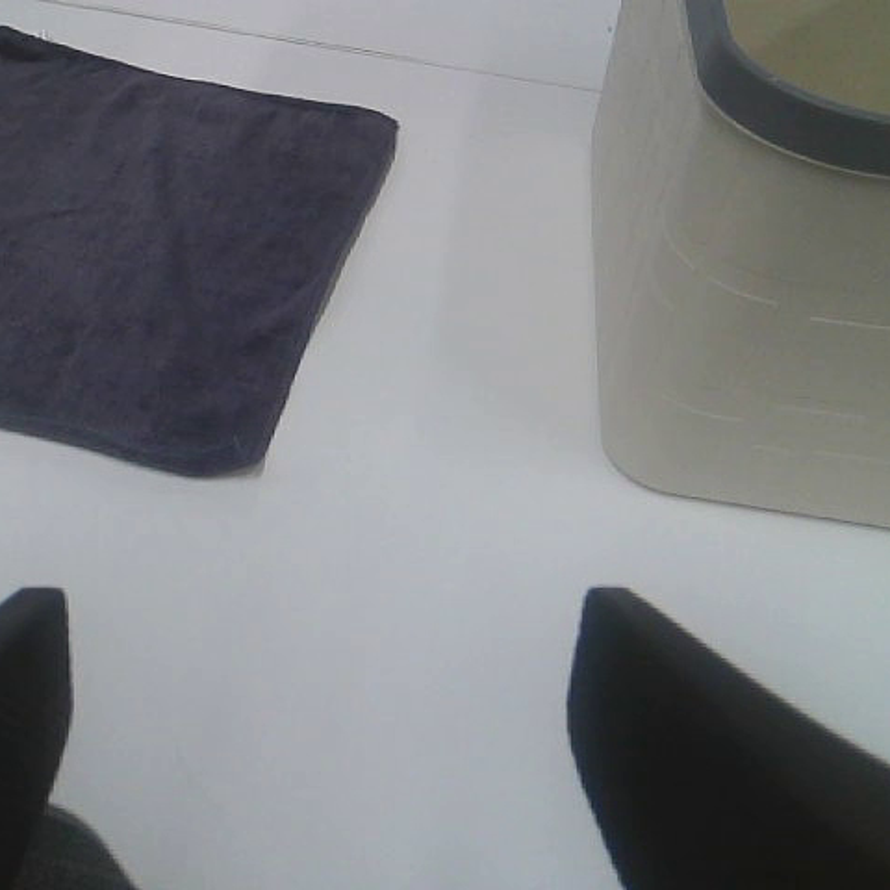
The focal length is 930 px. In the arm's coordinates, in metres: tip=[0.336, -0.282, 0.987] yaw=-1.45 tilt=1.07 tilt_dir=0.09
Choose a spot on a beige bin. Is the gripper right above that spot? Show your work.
Beige bin: pixel (757, 316)
Going straight down, the gripper lands: below the image
Error right in the image ≈ 0.171 m
Error up in the image ≈ 0.192 m
Image right, in the arm's axes = (cos(yaw), sin(yaw)) = (cos(-1.45), sin(-1.45)) = (0.121, -0.993)
Image up, in the arm's axes = (-sin(yaw), cos(yaw)) = (0.993, 0.121)
Move = error right × image right + error up × image up = 0.171 × (0.121, -0.993) + 0.192 × (0.993, 0.121) = (0.211, -0.147) m
Goal = tip + move = (0.336, -0.282) + (0.211, -0.147) = (0.547, -0.429) m
Distance to move = √(0.211² + (-0.147)²) = 0.257 m
Lined up (within 0.02 m)? 0.257 ≥ 0.02, so no
